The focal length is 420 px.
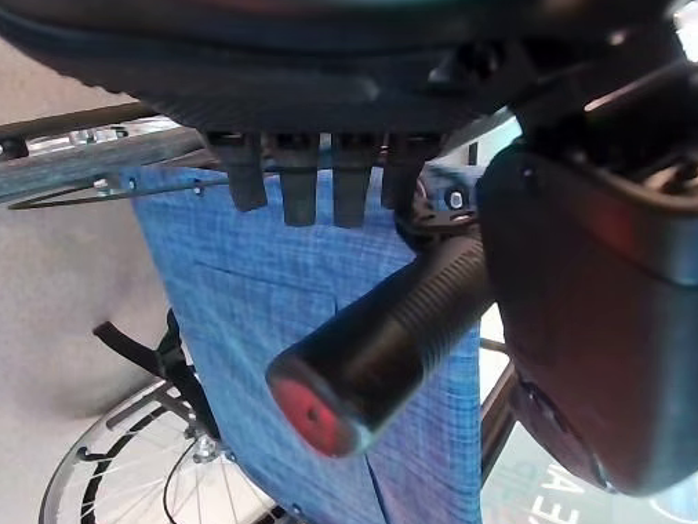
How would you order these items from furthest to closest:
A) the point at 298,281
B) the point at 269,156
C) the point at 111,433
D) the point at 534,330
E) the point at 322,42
the point at 111,433 → the point at 298,281 → the point at 269,156 → the point at 534,330 → the point at 322,42

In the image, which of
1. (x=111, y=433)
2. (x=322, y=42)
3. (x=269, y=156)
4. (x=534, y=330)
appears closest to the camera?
(x=322, y=42)

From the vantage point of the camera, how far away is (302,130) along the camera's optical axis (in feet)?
0.270

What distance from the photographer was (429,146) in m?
0.103

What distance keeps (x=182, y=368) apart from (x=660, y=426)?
2.472 ft

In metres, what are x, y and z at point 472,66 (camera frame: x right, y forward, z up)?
(0.018, 0.061, 0.028)

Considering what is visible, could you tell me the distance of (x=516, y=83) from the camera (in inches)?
2.43

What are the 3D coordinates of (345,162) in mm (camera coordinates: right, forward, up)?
(-1, 122, 29)

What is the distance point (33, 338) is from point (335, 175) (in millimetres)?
793

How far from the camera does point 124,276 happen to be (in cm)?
79.4

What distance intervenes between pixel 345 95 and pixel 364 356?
0.183ft

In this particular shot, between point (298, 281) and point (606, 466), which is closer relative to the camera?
point (606, 466)

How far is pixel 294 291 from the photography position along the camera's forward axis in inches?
10.03

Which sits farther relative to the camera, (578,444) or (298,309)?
(298,309)

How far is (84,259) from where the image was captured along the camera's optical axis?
2.426 feet

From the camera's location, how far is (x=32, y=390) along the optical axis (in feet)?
2.319

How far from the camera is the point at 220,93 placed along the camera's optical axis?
6.4 cm

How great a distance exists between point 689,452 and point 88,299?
86.7 centimetres

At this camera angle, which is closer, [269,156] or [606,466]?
[606,466]

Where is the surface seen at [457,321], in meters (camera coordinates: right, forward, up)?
(0.028, 0.110, -0.016)

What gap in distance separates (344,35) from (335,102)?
15mm

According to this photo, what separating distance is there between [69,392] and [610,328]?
0.901m

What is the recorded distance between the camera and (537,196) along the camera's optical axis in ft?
0.219
